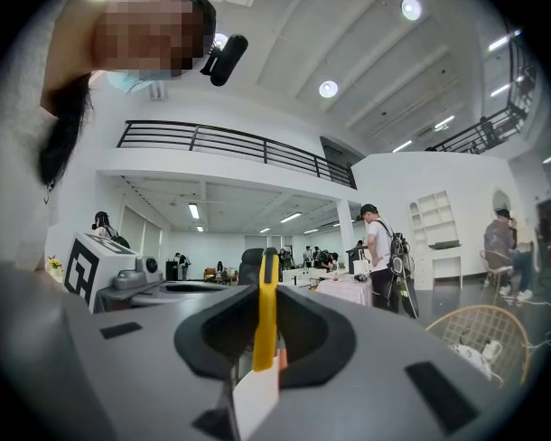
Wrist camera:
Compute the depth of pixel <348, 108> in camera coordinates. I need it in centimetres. 402.6 cm
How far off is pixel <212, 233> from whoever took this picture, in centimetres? 585.2 cm
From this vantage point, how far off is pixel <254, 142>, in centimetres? 284.8 cm
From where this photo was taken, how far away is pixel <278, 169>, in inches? 105.5 in
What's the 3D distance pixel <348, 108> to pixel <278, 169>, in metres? 4.438 m
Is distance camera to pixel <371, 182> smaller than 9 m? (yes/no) yes
